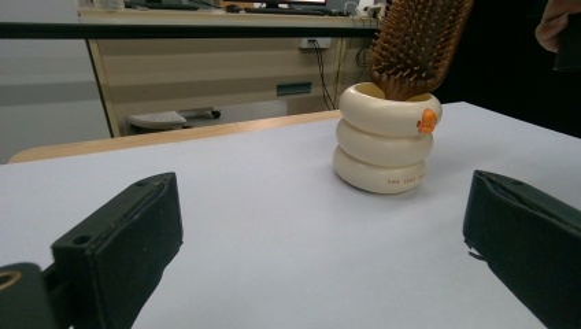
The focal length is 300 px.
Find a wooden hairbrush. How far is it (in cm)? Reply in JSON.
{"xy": [414, 45], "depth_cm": 29.6}
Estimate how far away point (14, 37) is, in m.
0.793
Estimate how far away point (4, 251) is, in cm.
22.2
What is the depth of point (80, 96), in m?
1.163
